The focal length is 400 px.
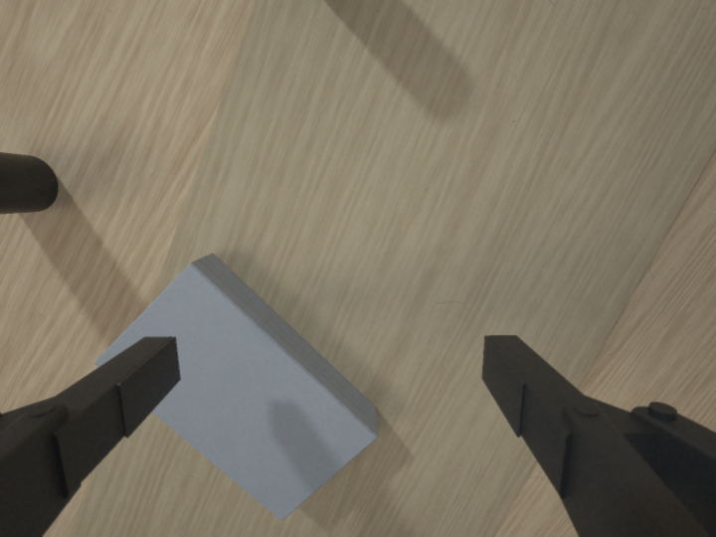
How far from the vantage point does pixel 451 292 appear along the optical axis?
0.196 metres

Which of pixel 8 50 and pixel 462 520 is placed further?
pixel 462 520

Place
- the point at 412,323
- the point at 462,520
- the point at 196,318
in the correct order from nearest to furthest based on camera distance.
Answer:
the point at 196,318, the point at 412,323, the point at 462,520

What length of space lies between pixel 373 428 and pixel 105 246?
0.153 m

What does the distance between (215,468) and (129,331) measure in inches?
3.68

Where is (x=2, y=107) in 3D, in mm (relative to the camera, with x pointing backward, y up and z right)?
(-179, 72, -159)

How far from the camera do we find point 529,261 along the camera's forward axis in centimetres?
19.3

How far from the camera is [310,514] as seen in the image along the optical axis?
218 mm

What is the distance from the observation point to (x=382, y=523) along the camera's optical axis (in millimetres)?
220

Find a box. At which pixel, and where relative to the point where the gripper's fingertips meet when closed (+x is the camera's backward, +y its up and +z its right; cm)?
(252,389), offset (-4.8, -2.4, -3.7)

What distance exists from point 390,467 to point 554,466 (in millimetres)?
150

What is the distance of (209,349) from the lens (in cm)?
17.0

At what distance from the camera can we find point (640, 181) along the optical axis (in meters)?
0.187

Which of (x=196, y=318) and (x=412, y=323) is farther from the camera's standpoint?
(x=412, y=323)

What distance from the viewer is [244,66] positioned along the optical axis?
0.175m

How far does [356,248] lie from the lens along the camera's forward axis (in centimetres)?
19.1

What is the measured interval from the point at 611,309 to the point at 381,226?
0.402ft

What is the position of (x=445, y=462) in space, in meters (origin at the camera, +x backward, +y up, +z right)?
(-0.214, -0.104, 0.047)
